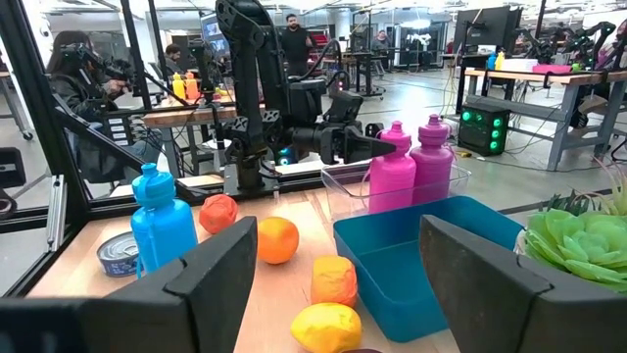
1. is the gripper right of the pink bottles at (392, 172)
No
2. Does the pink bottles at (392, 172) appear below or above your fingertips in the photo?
Above
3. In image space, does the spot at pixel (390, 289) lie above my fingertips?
No
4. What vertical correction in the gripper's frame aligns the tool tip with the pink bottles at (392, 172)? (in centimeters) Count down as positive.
12.1
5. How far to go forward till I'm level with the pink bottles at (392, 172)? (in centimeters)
38.6
